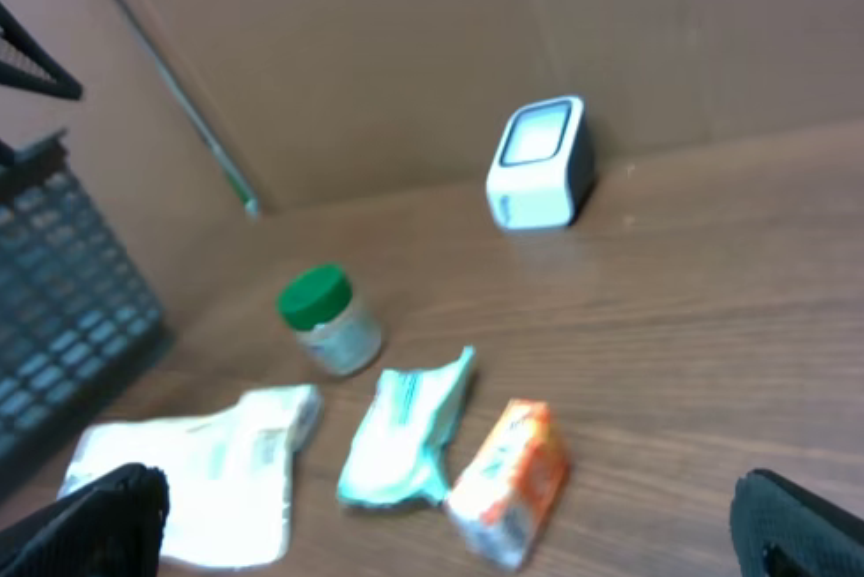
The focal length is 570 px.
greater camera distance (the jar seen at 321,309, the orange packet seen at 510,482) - The jar
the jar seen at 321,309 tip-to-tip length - 9.8 cm
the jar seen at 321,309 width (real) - 6.1 cm
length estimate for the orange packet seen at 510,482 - 8.3 cm
